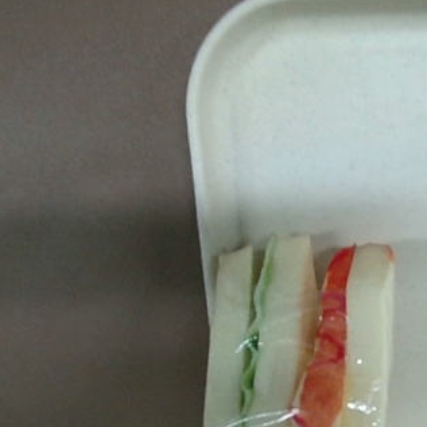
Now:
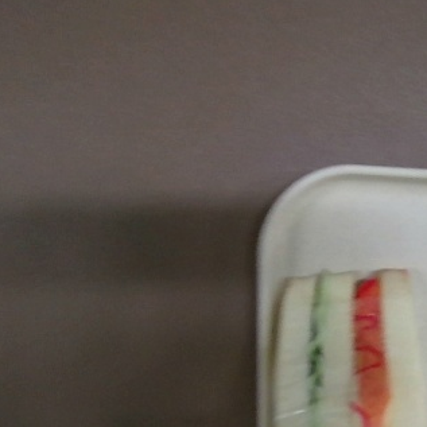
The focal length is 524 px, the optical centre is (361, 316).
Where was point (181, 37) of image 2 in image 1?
out of view
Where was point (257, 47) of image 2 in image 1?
out of view
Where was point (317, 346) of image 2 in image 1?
moved
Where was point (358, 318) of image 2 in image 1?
moved
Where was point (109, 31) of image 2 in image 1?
out of view
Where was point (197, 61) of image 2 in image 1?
out of view
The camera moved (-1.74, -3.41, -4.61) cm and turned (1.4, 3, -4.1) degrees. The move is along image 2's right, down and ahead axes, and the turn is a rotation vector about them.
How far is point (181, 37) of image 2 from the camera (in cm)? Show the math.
Same point in image 1: out of view, so can't triangulate
Depth by eye ≈ 18.4 cm
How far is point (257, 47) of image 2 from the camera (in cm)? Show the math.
Same point in image 1: out of view, so can't triangulate
Depth by eye ≈ 18.7 cm
